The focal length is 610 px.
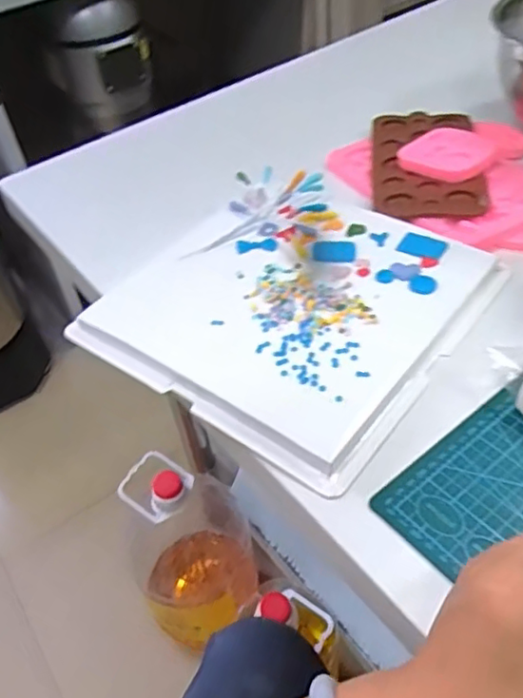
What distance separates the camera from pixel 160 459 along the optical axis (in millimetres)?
916

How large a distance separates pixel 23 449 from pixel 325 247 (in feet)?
4.083

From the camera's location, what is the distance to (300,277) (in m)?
0.516

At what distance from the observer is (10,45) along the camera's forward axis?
1.154 metres

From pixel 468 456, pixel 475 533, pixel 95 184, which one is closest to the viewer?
pixel 475 533

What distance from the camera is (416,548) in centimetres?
36.4

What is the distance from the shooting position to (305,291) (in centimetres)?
50.0

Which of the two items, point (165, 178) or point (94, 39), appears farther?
point (94, 39)

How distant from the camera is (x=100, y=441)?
1.536 metres

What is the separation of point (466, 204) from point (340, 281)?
0.163 metres

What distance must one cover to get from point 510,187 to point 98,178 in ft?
1.663

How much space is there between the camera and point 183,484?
2.892ft

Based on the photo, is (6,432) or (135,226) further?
(6,432)

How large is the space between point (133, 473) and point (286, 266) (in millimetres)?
505

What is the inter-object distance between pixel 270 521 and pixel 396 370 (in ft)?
2.117

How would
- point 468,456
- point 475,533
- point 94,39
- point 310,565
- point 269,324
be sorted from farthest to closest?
point 94,39 → point 310,565 → point 269,324 → point 468,456 → point 475,533

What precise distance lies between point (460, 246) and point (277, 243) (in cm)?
15.9

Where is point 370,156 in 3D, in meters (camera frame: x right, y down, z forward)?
(0.118, -0.209, 0.668)

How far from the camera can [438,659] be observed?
28.5 centimetres

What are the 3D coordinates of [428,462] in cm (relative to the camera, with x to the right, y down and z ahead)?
(10.9, 7.4, 40.1)

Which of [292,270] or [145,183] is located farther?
[145,183]

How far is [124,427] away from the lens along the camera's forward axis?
154.2 cm

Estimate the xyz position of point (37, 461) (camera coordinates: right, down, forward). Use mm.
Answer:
(-564, 284, 1529)
